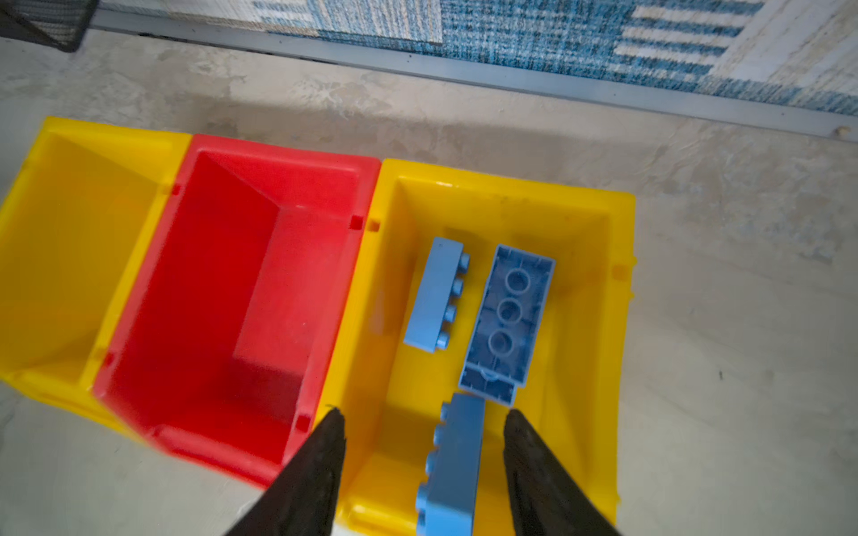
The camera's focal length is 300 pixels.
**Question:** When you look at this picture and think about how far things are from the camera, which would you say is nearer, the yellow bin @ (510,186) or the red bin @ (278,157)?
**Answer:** I'd say the yellow bin.

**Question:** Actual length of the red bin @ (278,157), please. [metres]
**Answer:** About 0.19 metres.

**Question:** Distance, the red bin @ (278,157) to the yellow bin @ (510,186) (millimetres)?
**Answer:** Around 127 millimetres, point to point.

